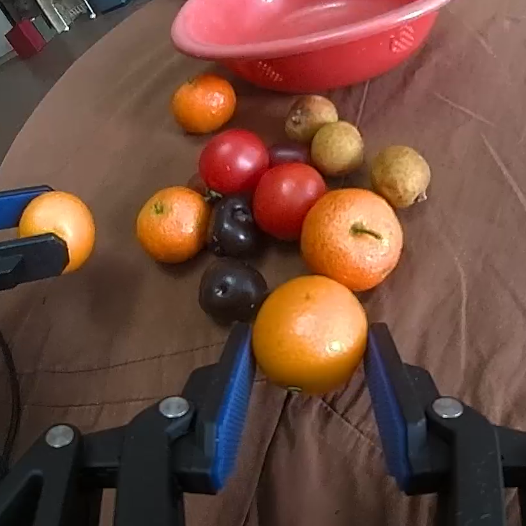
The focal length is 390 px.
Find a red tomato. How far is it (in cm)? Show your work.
Location: (287, 191)
Opposite edges: (265, 231), (305, 164)
Apparent span = √((305 − 265)² + (231 − 164)²) = 78 px
Real span ≈ 3.3 cm
Distance from the camera = focal length × real span ÷ apparent span = 390 × 3.3 ÷ 78 = 16.5 cm
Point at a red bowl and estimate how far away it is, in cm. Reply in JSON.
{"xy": [315, 15], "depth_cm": 27.8}
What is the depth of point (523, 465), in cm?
6.2
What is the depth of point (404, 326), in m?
0.143
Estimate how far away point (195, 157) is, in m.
0.226
